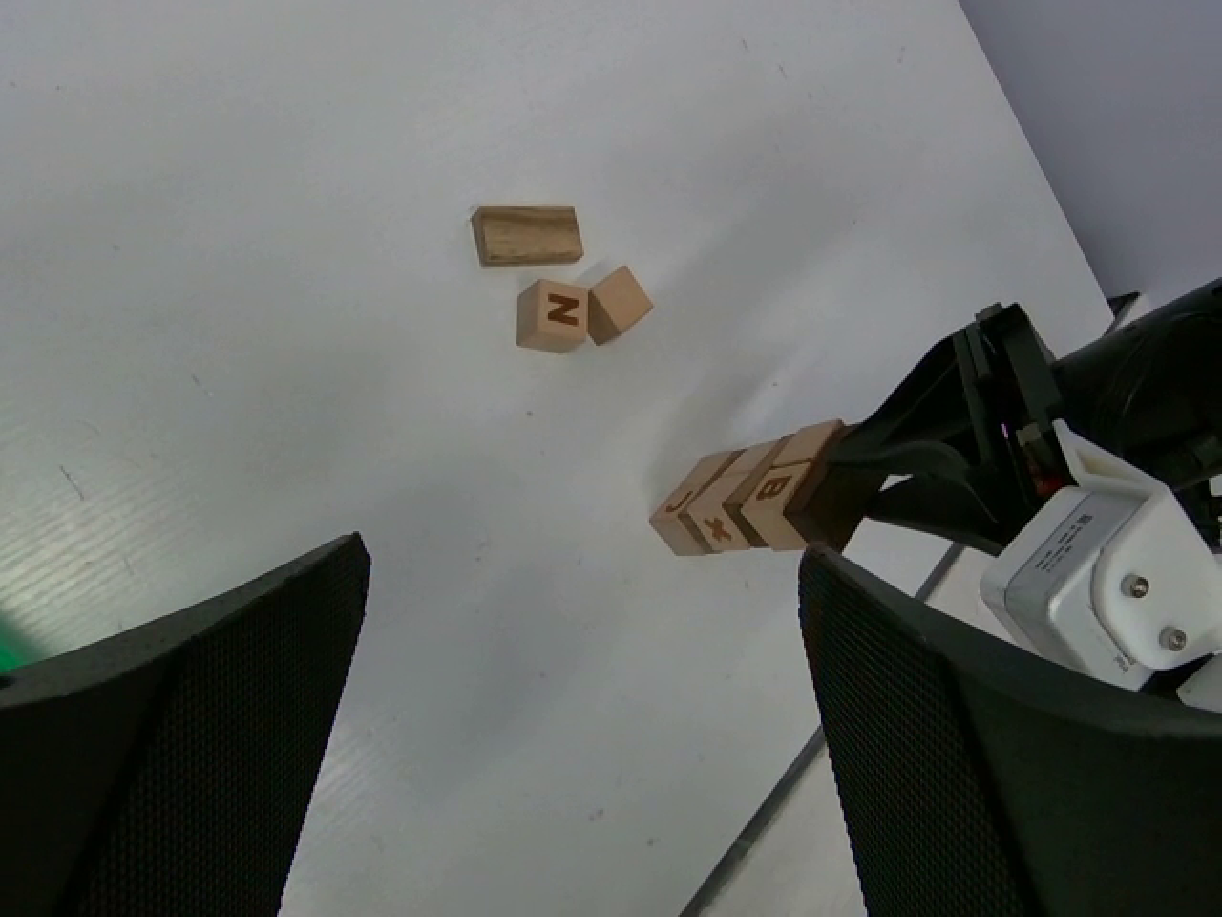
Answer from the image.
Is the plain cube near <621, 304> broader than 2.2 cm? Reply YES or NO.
YES
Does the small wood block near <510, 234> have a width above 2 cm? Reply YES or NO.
YES
